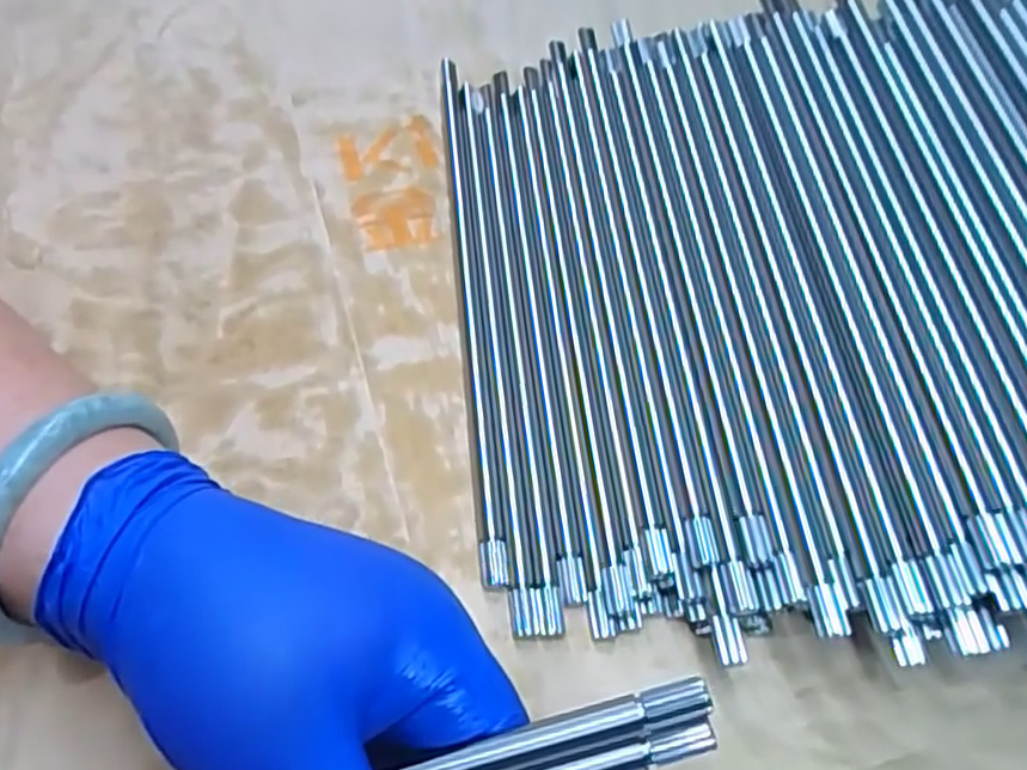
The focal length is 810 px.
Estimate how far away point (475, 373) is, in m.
0.31
